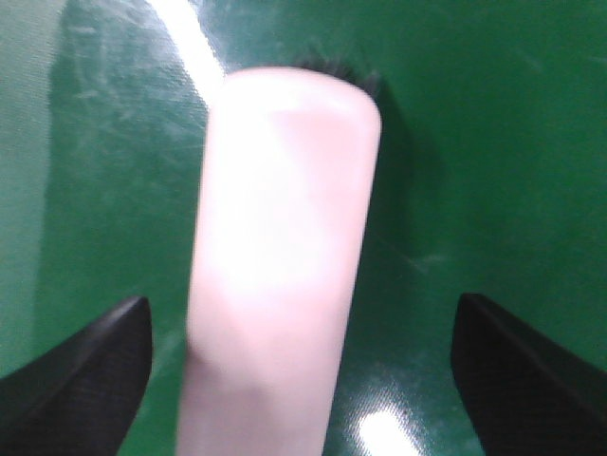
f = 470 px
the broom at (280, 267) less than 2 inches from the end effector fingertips Yes.
